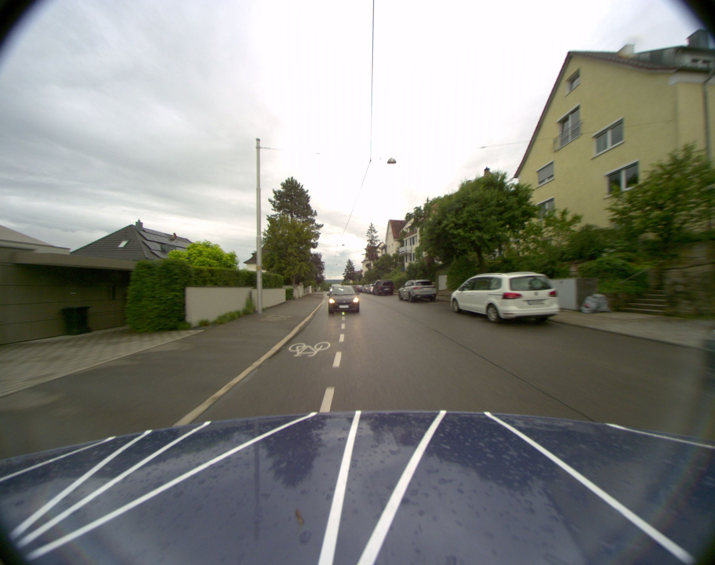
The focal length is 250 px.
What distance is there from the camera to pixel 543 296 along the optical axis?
767 cm

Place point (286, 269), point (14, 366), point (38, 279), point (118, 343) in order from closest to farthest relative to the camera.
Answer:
point (14, 366) → point (118, 343) → point (38, 279) → point (286, 269)

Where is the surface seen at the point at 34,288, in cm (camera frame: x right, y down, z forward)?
(-958, 9, 741)

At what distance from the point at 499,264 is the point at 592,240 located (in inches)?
338

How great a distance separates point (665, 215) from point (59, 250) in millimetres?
36909

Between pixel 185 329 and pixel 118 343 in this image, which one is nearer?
pixel 118 343

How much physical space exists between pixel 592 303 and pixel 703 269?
270cm

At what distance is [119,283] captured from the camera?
32.3ft

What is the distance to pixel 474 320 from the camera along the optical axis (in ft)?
31.2

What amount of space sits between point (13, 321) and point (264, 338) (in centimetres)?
681

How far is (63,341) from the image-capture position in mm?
7718

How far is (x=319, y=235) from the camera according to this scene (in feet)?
118

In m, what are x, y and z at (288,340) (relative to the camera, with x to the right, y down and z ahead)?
(-2.13, 1.64, 7.56)

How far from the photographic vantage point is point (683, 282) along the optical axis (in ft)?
24.8

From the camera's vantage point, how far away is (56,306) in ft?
26.0

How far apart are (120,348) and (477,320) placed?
10965 millimetres

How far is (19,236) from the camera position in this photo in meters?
18.5

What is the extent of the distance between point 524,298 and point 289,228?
89.6 ft

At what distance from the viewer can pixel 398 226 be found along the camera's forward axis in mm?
57479

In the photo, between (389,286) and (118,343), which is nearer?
(118,343)

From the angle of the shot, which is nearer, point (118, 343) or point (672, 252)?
point (118, 343)

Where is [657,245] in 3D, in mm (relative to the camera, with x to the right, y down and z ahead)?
(13393, -1807, 11273)

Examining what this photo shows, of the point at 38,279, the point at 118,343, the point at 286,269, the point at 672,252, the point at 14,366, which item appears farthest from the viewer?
the point at 286,269
